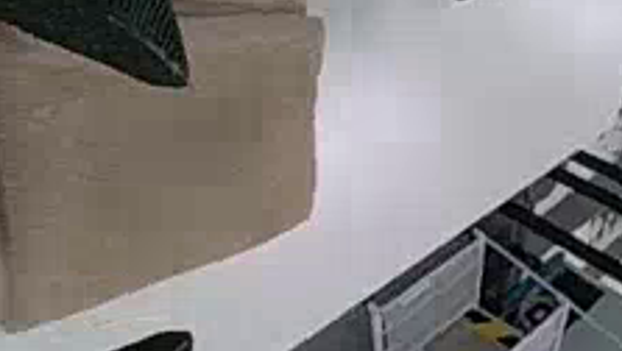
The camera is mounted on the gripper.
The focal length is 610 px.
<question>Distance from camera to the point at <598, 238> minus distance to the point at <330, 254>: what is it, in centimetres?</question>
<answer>276.0 cm</answer>
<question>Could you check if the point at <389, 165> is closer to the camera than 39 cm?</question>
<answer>nope</answer>
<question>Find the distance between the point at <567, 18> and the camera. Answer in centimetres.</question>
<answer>56.6 cm</answer>
